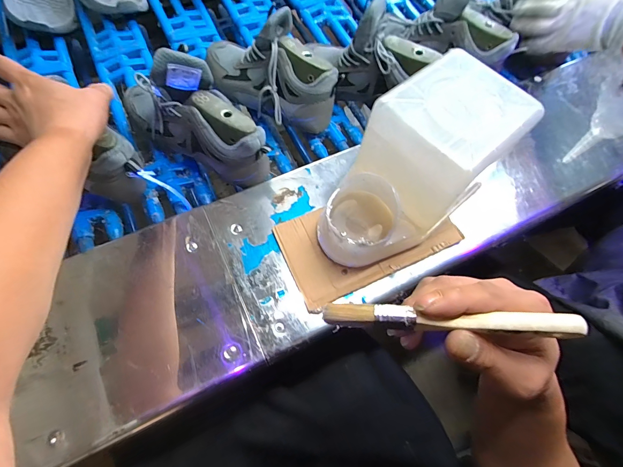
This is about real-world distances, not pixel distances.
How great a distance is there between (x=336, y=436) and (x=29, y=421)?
0.374 m

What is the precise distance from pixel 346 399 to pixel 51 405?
1.247 feet

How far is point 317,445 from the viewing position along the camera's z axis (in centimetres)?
45.3

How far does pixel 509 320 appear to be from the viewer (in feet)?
0.661

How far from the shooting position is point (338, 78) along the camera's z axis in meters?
0.475

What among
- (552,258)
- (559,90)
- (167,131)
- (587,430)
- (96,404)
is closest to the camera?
(96,404)

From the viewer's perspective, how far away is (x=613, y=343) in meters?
0.522

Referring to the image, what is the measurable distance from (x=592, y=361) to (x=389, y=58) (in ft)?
1.918

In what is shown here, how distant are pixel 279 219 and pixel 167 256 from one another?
0.235 meters

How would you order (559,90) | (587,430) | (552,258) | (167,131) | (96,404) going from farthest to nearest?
(552,258)
(559,90)
(587,430)
(167,131)
(96,404)

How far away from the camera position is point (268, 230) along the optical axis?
0.440m

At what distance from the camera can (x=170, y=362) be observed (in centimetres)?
52.9

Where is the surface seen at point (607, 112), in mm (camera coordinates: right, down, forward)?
(639, -260, 677)

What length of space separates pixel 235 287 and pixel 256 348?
81mm

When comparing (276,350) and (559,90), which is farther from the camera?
(559,90)

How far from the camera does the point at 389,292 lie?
419mm

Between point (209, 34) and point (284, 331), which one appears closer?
point (284, 331)

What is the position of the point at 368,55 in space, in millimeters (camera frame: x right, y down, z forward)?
(90, -279, 493)

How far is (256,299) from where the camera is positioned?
0.402m

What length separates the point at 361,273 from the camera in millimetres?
421

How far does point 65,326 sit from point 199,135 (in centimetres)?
28.9

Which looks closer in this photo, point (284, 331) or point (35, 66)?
point (284, 331)

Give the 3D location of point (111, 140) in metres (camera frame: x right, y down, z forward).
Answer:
(-0.254, -0.118, 0.400)
